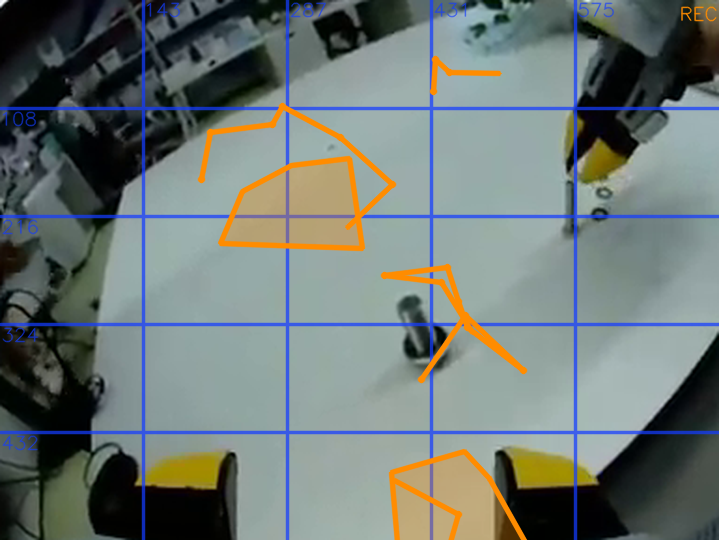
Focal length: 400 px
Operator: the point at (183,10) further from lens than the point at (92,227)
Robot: yes
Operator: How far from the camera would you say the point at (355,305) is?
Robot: Somewhere near 0.39m.
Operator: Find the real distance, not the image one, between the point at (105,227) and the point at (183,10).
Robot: 3.42m
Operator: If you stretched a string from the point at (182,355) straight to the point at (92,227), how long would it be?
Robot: The distance is about 4.14m.
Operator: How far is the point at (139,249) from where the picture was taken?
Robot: The point at (139,249) sits about 0.69m away.
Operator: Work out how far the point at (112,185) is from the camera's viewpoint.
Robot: Close to 3.89m.
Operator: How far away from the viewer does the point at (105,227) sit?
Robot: It's 3.45m away.
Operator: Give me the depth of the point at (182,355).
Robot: Depth: 0.43m.
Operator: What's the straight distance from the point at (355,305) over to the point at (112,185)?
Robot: That's roughly 4.63m.
